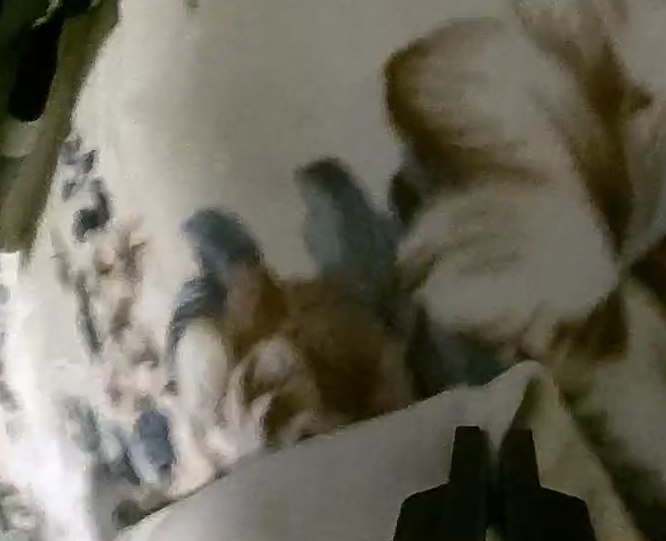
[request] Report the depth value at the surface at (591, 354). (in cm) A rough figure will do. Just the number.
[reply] 13
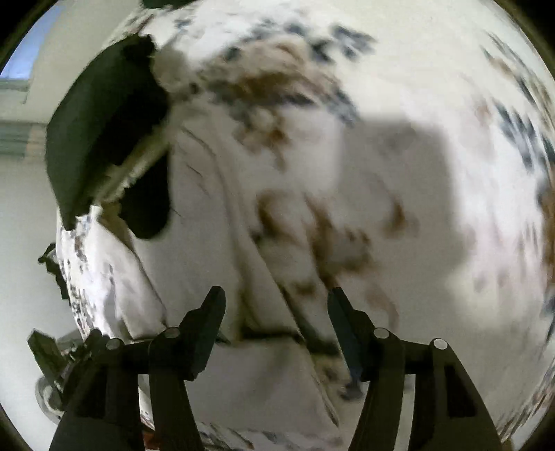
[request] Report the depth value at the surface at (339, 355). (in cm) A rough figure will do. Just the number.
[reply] 18
